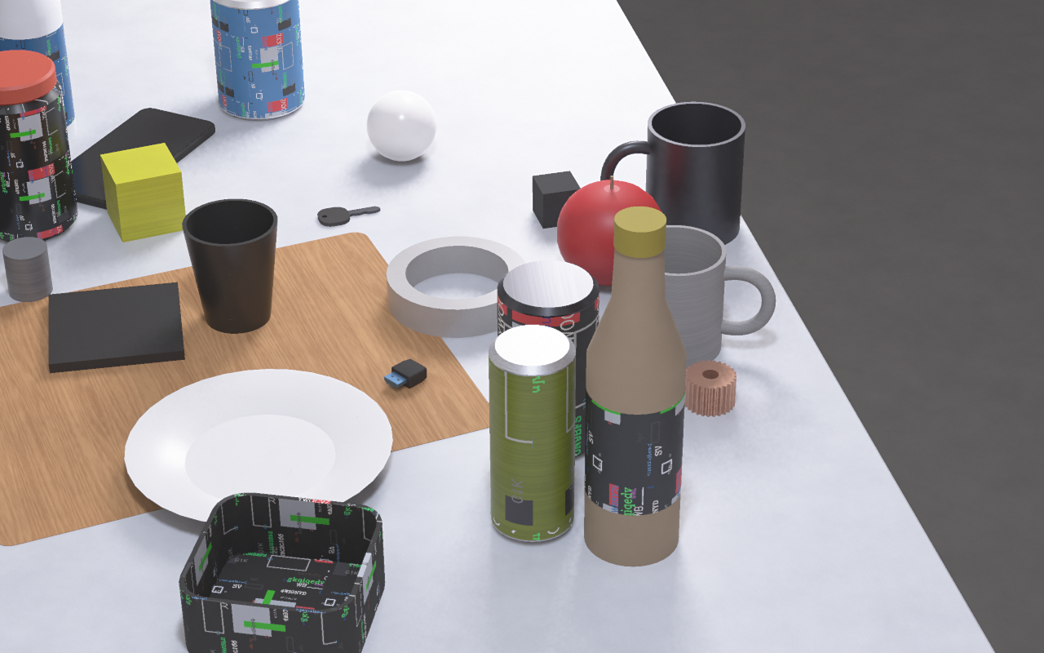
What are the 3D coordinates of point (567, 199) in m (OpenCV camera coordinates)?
(0.035, -0.098, 1.711)

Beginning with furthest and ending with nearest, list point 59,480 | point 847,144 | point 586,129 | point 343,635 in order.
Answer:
1. point 847,144
2. point 586,129
3. point 59,480
4. point 343,635

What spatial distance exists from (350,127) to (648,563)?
0.629m

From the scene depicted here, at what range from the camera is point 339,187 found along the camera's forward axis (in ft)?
5.828

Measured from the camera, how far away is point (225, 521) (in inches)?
53.26

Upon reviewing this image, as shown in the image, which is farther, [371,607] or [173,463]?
[173,463]

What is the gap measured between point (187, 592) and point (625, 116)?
746 mm

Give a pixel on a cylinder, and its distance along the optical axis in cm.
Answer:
(28, 269), 161.6 cm

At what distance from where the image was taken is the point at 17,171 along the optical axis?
1.662 meters

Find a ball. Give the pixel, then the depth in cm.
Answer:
[401,126], 177.5 cm

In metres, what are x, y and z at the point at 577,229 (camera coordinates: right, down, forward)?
(0.040, -0.071, 1.609)

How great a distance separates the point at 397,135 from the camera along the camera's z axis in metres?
1.777

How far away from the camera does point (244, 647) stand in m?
1.281

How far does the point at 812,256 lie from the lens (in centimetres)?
296.9

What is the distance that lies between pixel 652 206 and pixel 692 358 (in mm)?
134

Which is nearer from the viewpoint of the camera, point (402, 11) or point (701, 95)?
point (402, 11)

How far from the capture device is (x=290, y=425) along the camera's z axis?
1489 millimetres

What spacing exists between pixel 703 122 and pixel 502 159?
19.1cm

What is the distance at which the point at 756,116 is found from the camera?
10.879 feet
